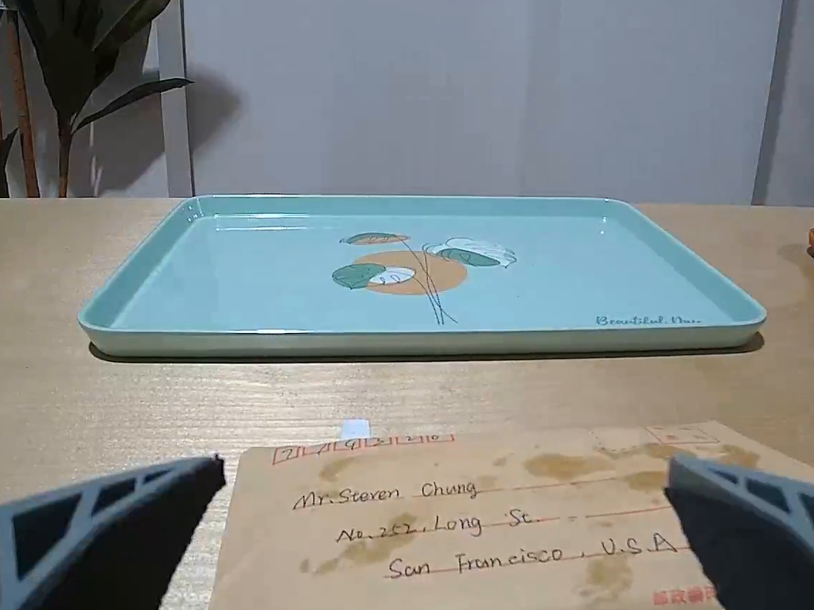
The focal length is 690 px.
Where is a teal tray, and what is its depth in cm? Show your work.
Position in the image: (244, 275)
Endpoints: (111, 276), (724, 276)
Span in the image = 724 - 111 = 613 px
True span ~ 34.5 cm
Distance from the camera = focal length * true span / span in the image = 690 * 34.5 / 613 = 38.8 cm
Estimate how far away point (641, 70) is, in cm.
146.0
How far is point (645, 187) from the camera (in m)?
1.550
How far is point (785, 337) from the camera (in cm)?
35.8
